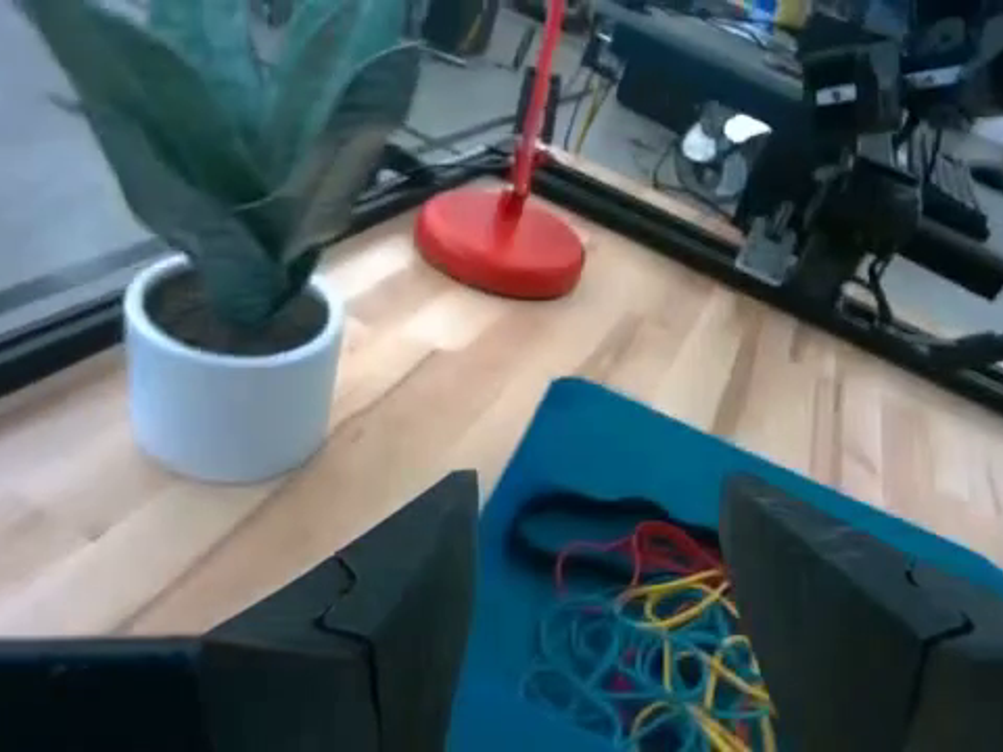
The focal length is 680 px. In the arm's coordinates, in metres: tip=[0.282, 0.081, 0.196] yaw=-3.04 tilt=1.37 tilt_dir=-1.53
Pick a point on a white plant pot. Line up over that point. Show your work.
White plant pot: pixel (230, 410)
Going straight down, the gripper lands: below the image
Offset right in the image ~ -0.114 m
Offset up in the image ~ 0.166 m
Image right, in the arm's axes = (cos(yaw), sin(yaw)) = (cos(-3.04), sin(-3.04)) = (-0.995, -0.101)
Image up, in the arm's axes = (-sin(yaw), cos(yaw)) = (0.101, -0.995)
Move = offset right * image right + offset up * image up = -0.114 * (-0.995, -0.101) + 0.166 * (0.101, -0.995) = (0.130, -0.154) m
Target = tip + move = (0.282, 0.081) + (0.130, -0.154) = (0.412, -0.073) m
Distance to move = sqrt(0.130**2 + (-0.154)**2) = 0.202 m
Already lined up (within 0.02 m)? 0.202 >= 0.02, so no
